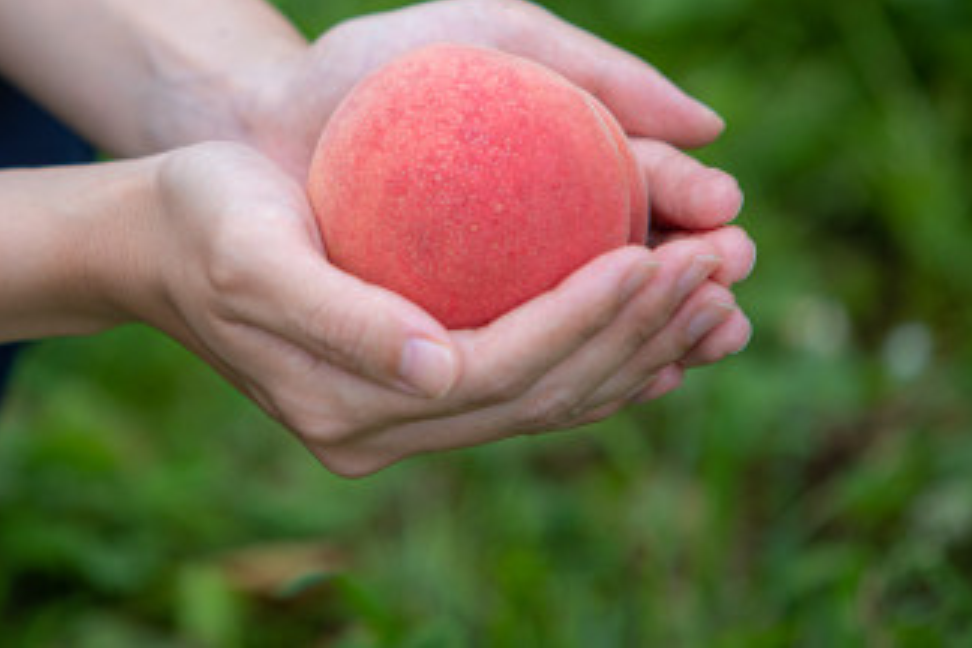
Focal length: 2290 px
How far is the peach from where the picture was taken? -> roughly 54.6 centimeters
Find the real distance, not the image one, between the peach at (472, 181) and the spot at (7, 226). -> roughly 11.6 centimeters
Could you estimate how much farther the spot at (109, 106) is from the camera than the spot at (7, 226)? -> roughly 9.3 centimeters
